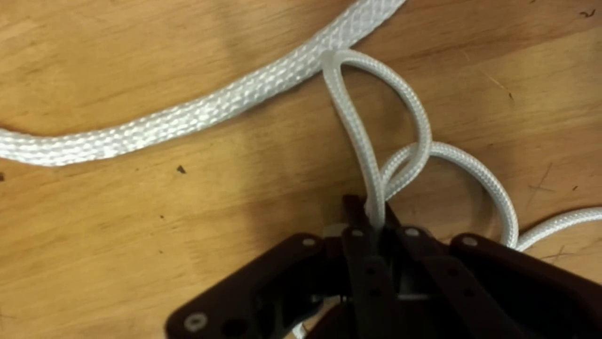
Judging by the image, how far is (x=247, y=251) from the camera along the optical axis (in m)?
0.181

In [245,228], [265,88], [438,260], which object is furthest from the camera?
[245,228]

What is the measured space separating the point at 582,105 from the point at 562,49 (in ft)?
0.089

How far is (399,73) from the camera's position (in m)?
0.154

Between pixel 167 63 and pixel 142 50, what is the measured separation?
0.040ft

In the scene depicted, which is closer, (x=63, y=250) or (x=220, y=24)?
(x=220, y=24)

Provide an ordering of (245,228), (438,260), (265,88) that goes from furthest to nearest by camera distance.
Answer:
(245,228) > (265,88) > (438,260)

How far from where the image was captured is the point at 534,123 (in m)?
0.158

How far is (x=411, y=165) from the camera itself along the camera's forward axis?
0.160 meters

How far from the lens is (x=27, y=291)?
0.631 feet

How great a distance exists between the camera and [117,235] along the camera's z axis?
18.1cm

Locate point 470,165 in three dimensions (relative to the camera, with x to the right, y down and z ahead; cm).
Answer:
(7.8, -0.3, 16.1)

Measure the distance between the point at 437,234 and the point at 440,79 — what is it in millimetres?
76

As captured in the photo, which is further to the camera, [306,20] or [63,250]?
[63,250]

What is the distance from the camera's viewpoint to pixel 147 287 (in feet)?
0.620

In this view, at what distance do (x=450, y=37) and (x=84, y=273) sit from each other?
0.219 metres

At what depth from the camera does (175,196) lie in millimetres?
174

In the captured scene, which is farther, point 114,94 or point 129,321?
point 129,321

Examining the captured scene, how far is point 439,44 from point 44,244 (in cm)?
22.2

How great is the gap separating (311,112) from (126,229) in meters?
0.113

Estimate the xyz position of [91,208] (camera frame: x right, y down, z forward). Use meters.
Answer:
(-0.109, 0.019, 0.178)

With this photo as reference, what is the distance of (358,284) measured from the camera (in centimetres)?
9.1

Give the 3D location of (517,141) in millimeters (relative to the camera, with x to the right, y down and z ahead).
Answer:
(100, -14, 160)
